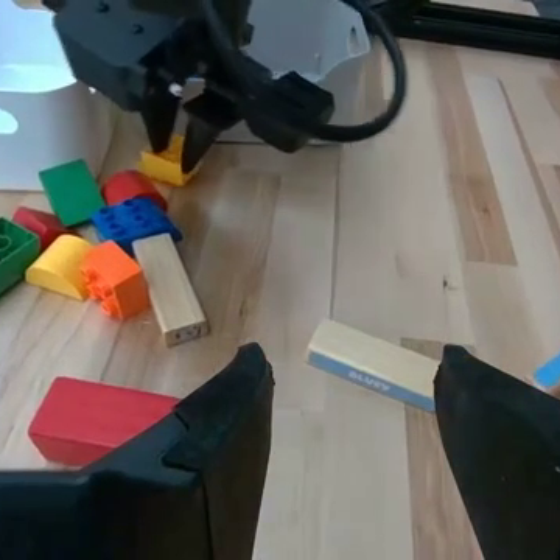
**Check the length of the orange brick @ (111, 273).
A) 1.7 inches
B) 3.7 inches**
A)

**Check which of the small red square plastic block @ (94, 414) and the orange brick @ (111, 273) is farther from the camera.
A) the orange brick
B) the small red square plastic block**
A)

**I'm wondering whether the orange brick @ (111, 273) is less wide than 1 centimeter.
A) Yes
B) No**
B)

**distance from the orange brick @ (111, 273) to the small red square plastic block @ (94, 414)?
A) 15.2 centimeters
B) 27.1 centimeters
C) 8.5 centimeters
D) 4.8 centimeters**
C)

